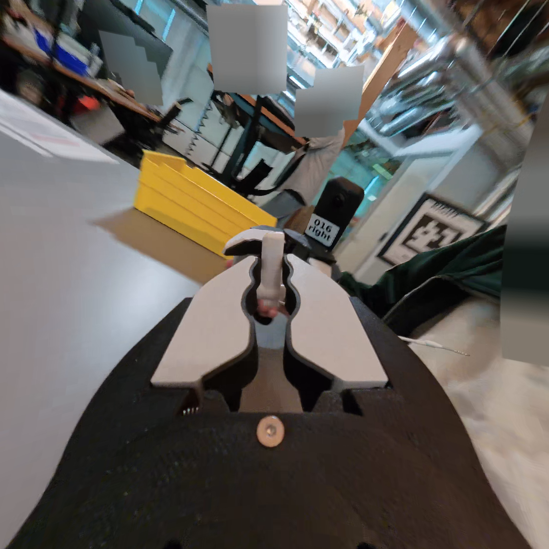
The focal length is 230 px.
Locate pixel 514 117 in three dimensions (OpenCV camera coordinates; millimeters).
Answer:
(2110, -1374, 2022)

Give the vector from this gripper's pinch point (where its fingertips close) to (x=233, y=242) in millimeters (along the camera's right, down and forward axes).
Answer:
(-33, -17, 49)

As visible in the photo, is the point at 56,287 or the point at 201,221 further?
the point at 201,221

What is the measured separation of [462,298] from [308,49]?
4.876 meters

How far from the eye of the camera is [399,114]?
142.26 inches

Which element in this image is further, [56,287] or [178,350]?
[56,287]

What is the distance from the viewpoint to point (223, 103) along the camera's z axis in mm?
1704

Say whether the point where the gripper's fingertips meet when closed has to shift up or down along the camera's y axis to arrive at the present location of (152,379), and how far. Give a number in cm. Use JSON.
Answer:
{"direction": "down", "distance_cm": 3.9}

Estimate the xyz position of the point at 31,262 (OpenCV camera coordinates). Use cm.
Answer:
(-22.4, -1.1, 21.2)

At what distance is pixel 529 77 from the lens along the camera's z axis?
1.873 metres

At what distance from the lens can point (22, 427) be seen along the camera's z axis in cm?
12.6

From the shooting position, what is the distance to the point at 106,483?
0.140ft

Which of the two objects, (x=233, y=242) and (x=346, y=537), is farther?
(x=233, y=242)

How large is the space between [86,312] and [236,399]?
155 mm

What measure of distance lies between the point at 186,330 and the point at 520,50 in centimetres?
369.8

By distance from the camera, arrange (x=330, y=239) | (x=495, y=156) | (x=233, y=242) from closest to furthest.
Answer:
(x=233, y=242) < (x=330, y=239) < (x=495, y=156)

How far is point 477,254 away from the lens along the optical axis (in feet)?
1.028

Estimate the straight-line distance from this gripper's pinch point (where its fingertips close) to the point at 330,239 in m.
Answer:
0.168

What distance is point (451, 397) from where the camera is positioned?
0.793 feet

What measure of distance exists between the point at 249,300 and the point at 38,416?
0.489ft

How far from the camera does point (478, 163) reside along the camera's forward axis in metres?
2.639

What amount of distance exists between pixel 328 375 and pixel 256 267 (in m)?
0.065

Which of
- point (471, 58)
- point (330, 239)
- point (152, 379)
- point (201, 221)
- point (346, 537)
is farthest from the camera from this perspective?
point (471, 58)

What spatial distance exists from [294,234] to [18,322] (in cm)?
25.0

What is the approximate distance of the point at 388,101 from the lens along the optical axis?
11.010ft

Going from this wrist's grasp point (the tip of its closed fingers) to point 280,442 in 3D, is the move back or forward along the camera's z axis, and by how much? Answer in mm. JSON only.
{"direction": "back", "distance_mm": 95}

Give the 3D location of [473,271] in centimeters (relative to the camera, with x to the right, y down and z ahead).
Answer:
(25.0, -0.3, 28.9)
